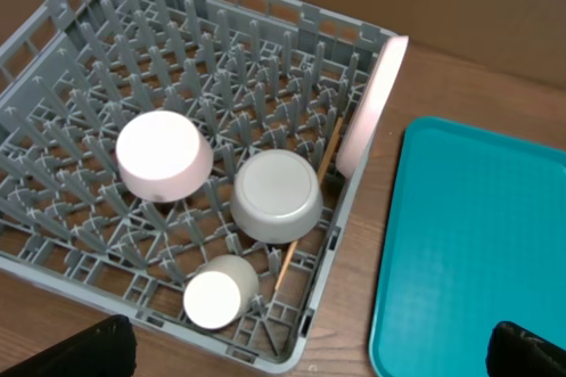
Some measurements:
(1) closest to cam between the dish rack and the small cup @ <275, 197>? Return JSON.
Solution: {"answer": "small cup"}
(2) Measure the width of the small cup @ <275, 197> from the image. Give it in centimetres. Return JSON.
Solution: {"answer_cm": 10.3}
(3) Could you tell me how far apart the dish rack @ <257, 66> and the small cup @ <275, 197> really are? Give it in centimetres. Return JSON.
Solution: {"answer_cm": 28.2}
